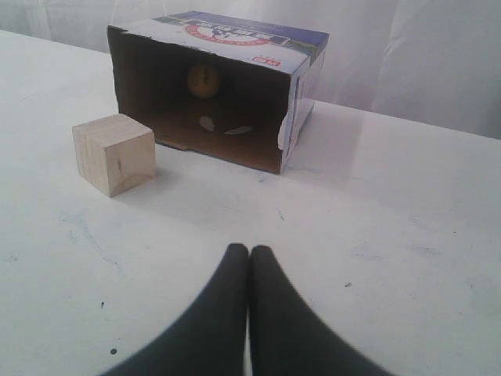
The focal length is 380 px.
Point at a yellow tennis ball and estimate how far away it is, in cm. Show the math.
Pixel: (204, 78)
Edge pixels: (187, 81), (220, 81)
Size in pixels = 220 - 187 = 33 px
True size ~ 5.4 cm
Depth = focal length * true size / size in pixels = 380 * 5.4 / 33 = 62.2 cm
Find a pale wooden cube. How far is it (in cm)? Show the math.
Pixel: (113, 145)
Edge pixels: (78, 165), (153, 144)
Size in pixels = sqrt((153 - 78)**2 + (165 - 144)**2) = 78 px
True size ~ 8.8 cm
Depth = focal length * true size / size in pixels = 380 * 8.8 / 78 = 42.9 cm
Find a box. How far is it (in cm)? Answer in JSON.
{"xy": [268, 64], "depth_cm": 43.5}
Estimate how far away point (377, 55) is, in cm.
71.5
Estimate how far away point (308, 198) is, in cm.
45.2
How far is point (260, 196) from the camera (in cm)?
44.7
